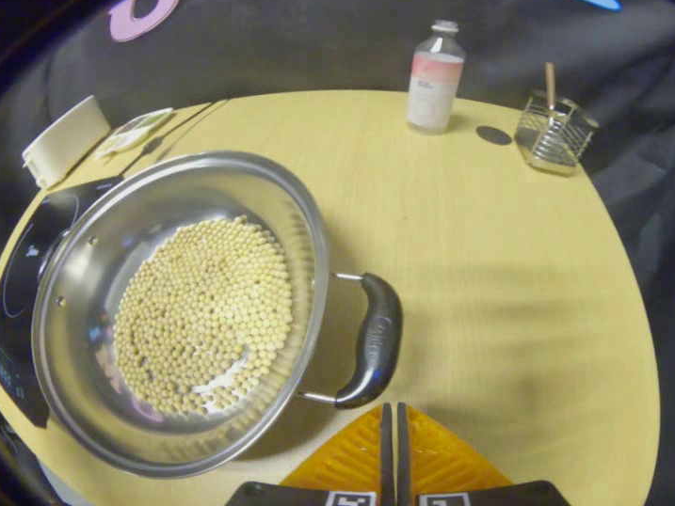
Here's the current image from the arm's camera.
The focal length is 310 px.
<question>Could you estimate how far the point at (589,327) is from the camera? Use metres.</question>
<answer>0.19 metres from the camera.</answer>
<question>From the camera's point of view, is the point at (249,160) more than 0.3 metres away? Yes or no?</question>
<answer>No</answer>
<question>Is it the point at (193,119) or the point at (327,497) that's closer to the camera?</question>
<answer>Going with the point at (327,497).</answer>
<question>distance from camera to the point at (442,132)? Use metres.</question>
<answer>It's 0.38 metres away.</answer>
<question>Along the viewing direction, how far away is the point at (150,299)? Use metres.</question>
<answer>Estimated at 0.24 metres.</answer>
<question>Please report the distance between the lens and the point at (151,213). Use metres.</question>
<answer>It's about 0.26 metres away.</answer>
